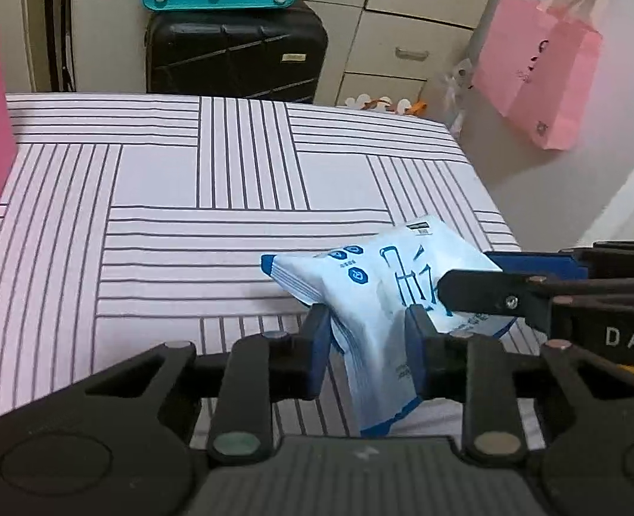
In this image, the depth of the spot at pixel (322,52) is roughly 789 mm.
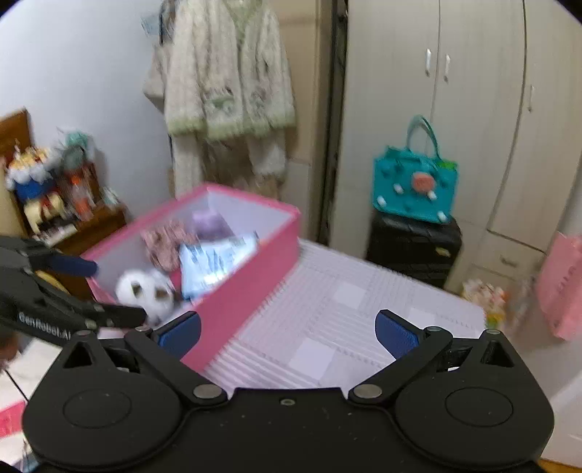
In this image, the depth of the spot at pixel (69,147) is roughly 809 mm.
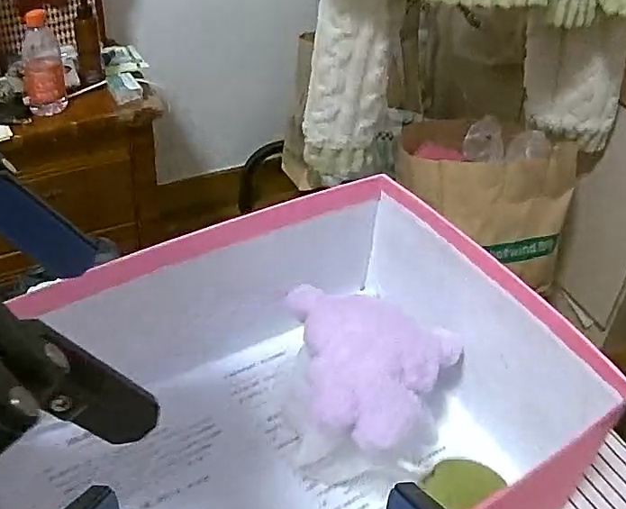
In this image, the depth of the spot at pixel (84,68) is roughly 1031 mm.
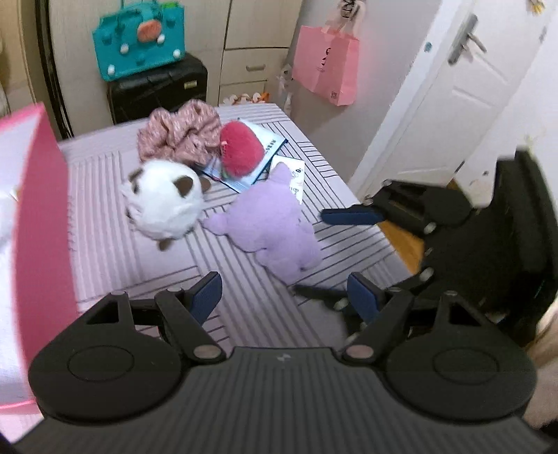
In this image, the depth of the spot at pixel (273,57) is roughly 1069 mm.
